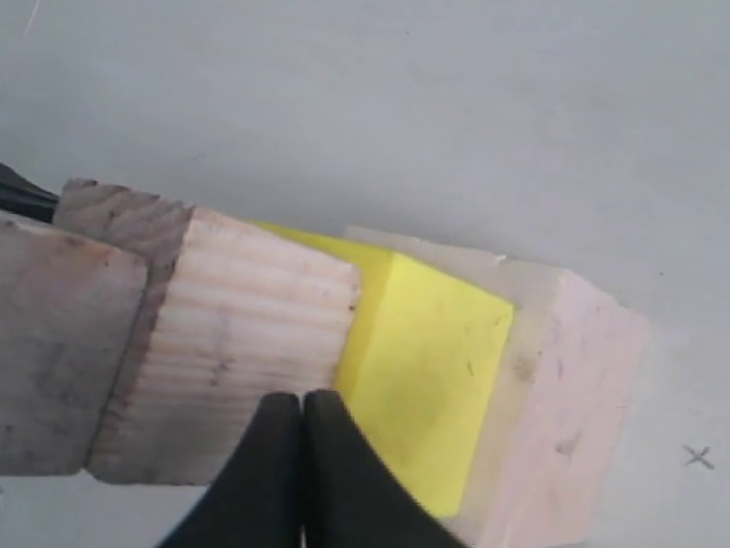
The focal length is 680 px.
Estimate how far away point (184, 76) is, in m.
0.463
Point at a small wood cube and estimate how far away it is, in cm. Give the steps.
Pixel: (247, 314)
Endpoints: (149, 482), (217, 213)
Apparent span = √((217 − 149)² + (482 − 213)²) = 277 px
Physical span ≈ 4.8 cm
Depth = focal length × physical span / apparent span = 680 × 4.8 / 277 = 11.8 cm
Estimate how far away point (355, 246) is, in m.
0.155
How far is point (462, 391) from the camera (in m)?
0.174
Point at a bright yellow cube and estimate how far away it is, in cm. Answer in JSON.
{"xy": [428, 334], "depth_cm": 15.9}
